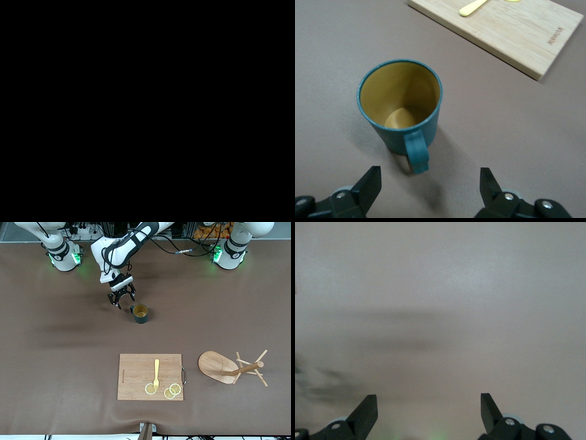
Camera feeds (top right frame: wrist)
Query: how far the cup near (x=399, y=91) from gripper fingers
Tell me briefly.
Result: About 11.8 cm.
